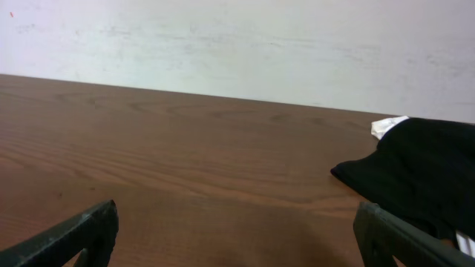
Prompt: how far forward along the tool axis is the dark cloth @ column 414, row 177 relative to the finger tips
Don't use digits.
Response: twenty-two centimetres

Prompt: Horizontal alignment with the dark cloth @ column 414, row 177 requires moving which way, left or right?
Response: right

